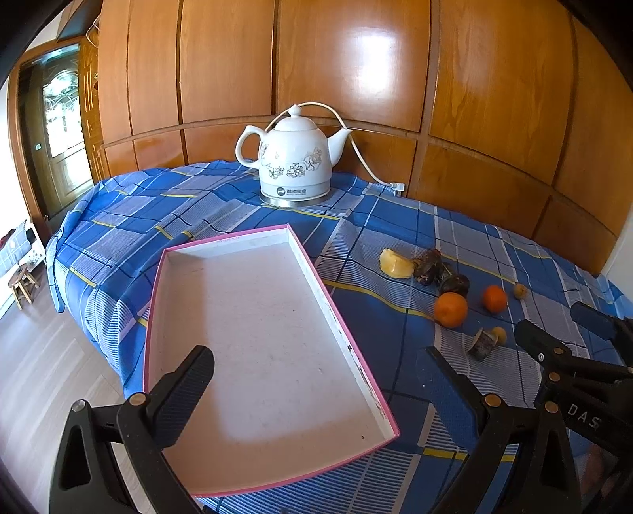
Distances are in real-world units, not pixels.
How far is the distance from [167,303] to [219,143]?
616 millimetres

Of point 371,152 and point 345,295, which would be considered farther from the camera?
point 371,152

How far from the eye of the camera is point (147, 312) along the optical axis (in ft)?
0.81

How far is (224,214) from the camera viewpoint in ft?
1.39

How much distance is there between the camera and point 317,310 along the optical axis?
0.861ft

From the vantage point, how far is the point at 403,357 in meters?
0.22

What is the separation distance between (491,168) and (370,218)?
355 mm

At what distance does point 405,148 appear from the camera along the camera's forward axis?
48.8 centimetres

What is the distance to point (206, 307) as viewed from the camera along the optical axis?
0.843 feet

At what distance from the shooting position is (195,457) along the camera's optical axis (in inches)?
5.38

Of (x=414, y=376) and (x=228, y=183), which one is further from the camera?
(x=228, y=183)

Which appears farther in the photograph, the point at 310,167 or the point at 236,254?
the point at 310,167

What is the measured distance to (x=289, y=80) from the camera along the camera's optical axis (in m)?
0.47

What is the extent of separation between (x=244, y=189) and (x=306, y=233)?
23.3cm

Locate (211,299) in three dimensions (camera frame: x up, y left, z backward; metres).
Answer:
(-0.028, 0.121, -0.267)

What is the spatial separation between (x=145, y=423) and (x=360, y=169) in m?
0.63

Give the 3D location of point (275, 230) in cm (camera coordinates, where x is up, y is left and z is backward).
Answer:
(6.4, 5.5, -33.5)
